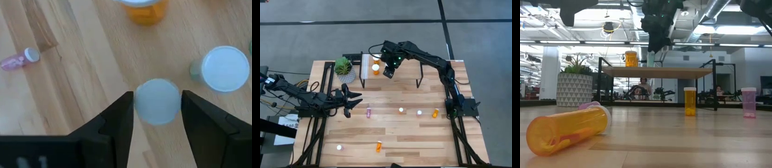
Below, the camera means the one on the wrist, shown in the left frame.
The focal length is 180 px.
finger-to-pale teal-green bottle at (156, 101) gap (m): 0.008
